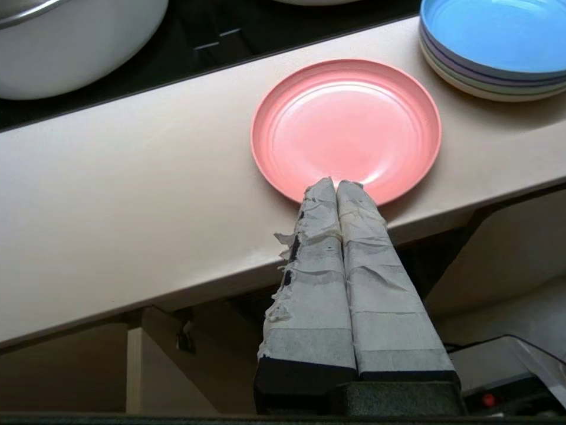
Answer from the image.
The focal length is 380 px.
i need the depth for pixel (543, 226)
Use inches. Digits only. 20.2
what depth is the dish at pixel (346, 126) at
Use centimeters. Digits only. 43.7
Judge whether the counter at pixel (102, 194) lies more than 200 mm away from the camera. Yes.
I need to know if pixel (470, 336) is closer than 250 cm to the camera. Yes.
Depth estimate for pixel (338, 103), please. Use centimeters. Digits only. 45.3
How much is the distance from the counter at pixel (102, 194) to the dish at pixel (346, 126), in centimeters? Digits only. 29.0
